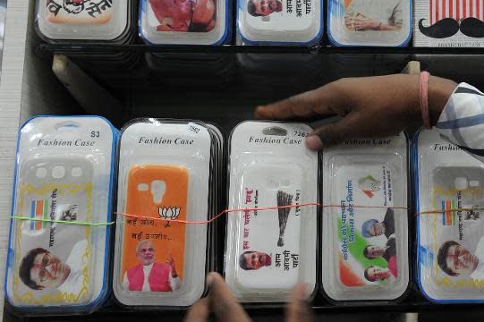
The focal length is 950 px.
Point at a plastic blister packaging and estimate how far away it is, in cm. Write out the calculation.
Location: (62, 216)
Endpoints: (51, 313), (72, 116)
Size in pixels = √((72 - 51)² + (313 - 116)²) = 198 px
Actual size ≈ 19.0 cm
Depth = focal length × actual size / size in pixels = 950 × 19.0 / 198 = 91.2 cm
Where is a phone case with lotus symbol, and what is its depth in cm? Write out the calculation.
Location: (156, 214)
Endpoints: (151, 291), (160, 165)
Size in pixels = √((160 - 151)² + (291 - 165)²) = 126 px
Actual size ≈ 12.2 cm
Depth = focal length × actual size / size in pixels = 950 × 12.2 / 126 = 92.0 cm
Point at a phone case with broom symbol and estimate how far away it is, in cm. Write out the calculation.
Location: (271, 211)
Endpoints: (269, 300), (273, 123)
Size in pixels = √((273 - 269)² + (300 - 123)²) = 177 px
Actual size ≈ 17.3 cm
Depth = focal length × actual size / size in pixels = 950 × 17.3 / 177 = 92.9 cm
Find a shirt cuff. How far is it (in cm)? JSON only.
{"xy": [483, 127], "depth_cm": 89.2}
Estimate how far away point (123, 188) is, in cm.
92.9
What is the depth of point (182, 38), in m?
0.973
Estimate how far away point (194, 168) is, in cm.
93.7
